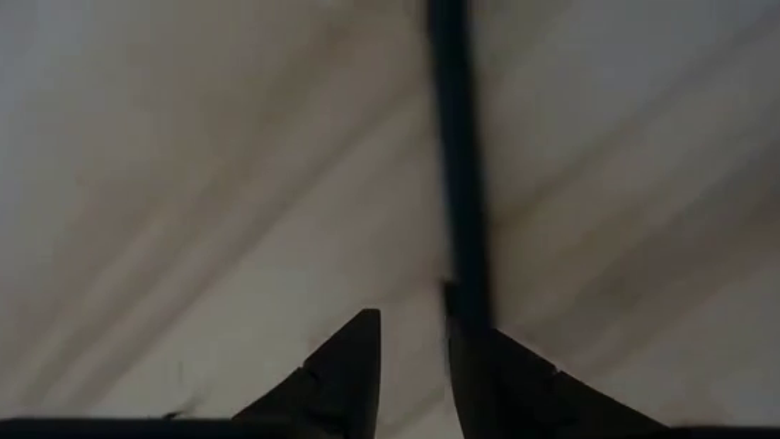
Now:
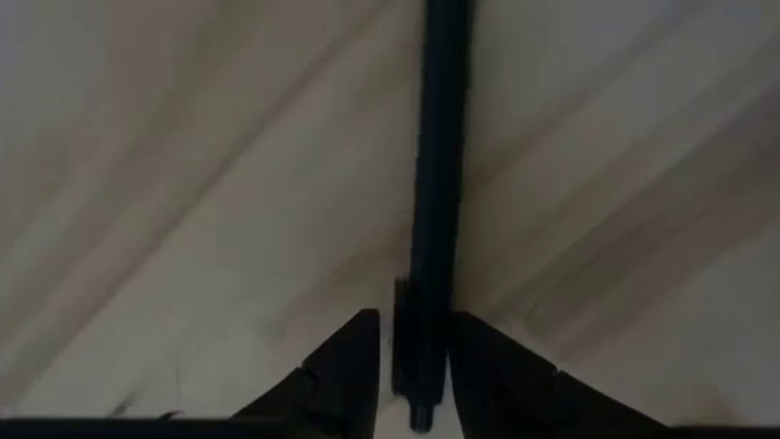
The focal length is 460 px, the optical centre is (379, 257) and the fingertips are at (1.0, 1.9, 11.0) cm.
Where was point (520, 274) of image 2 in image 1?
[545, 300]
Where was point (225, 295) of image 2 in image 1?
[286, 310]
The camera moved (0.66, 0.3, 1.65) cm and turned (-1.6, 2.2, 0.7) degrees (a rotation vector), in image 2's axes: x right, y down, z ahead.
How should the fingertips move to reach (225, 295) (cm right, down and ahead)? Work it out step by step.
In image 1: (286, 310)
Lens distortion: small
Without the rotation = (286, 310) rotated by (1.6, -2.2, -0.7) degrees = (268, 299)
Parallax in x = 268 − 225 = 43 px
Pixels from centre = 268 − 379 = -111 px
Depth = (focal length × move right − pixels from centre × move ahead) ÷ parallax = (460 × 0.66 − (-111) × 1.65) ÷ 43 = (303.6 − (-183.15)) ÷ 43 = 486.75 ÷ 43 = 11.3 cm
Right of the camera = (x − centre x) × depth ÷ focal length = (225 − 379) × 11.3 ÷ 460 = -3.8 cm
Down from the camera = (y − centre y) × depth ÷ focal length = (295 − 257) × 11.3 ÷ 460 = 0.9 cm
Offset = (right, down, depth) − fingertips = (-3.8, 0.9, 11.3) − (1.0, 1.9, 11.0) = (-4.8, -1.0, 0.3) cm
Between the fingers? maybe
